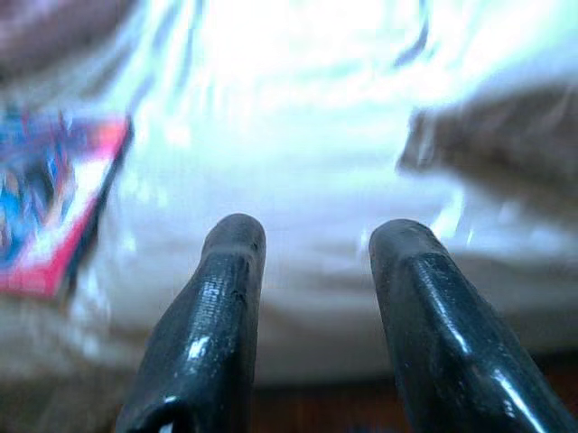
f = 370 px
Is the camera more than 50 centimetres away from the book at x=49, y=207? -> No.
Work out how far point x=347, y=275 is from the camera's viewpoint. Answer in cm. A rough figure will do. Spell it out. -> Thirty-four centimetres.
How far does point x=93, y=213 lie from the point of view of this shot? Answer in cm. A rough figure will do. Spell it out. -> Thirty-eight centimetres.
